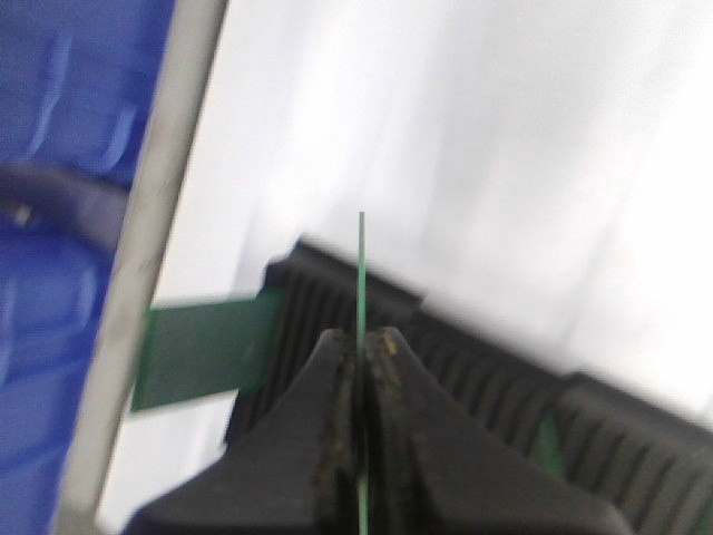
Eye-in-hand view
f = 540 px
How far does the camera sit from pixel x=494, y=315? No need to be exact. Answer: 28 centimetres
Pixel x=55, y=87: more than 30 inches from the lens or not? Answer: Nope
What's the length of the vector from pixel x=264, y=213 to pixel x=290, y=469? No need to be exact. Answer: 30 centimetres
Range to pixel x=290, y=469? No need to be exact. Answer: 7 centimetres
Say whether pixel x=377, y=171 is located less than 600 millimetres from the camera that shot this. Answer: Yep
